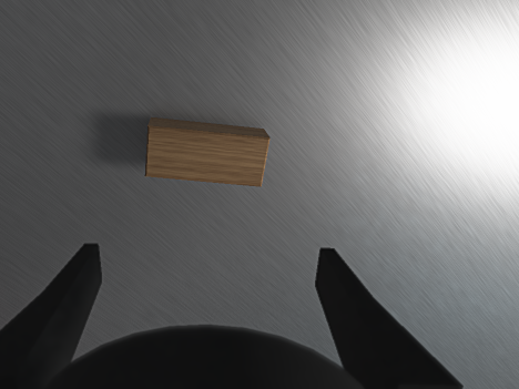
I need the distance from the fingertips to the block.
[1] 5 centimeters
[2] 15 centimeters
[3] 7 centimeters
[4] 10 centimeters
-> 2
relative position of the spot at pixel x=195, y=122 wrt fingertips in gripper coords
Give it in cm. Round it.
-> Left by 1 centimeter, then up by 1 centimeter, then forward by 17 centimeters.
Hey, is the spot at pixel x=285, y=161 within 10 centimeters of your fingertips right now?
[1] Yes
[2] No
-> 2
How far must I push the gripper forward so the fingertips line up with the spot at pixel x=468, y=245?
[1] 27 centimeters
[2] 19 centimeters
[3] 13 centimeters
-> 2
